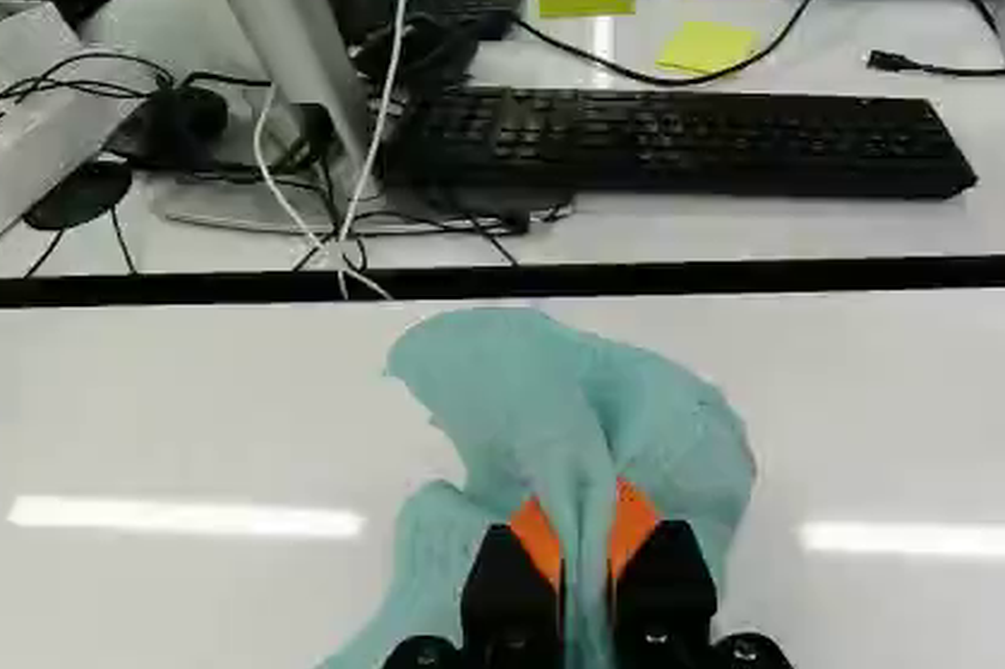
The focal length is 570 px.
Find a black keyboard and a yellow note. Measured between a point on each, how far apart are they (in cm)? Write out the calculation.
Black keyboard: at (476, 135), depth ≈ 44.1 cm
Yellow note: at (699, 49), depth ≈ 55.4 cm
Difference across the image ≈ 24.0 cm
Depth difference = 55.4 - 44.1 = 11.3 cm
Straight-line distance = √(difference across the image² + depth difference²) = √(24.0² + 11.3²) = 26.5 cm
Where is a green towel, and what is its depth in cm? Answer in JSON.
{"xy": [550, 411], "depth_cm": 17.0}
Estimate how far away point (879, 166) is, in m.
0.41
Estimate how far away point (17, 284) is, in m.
0.43
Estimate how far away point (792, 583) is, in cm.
28.9
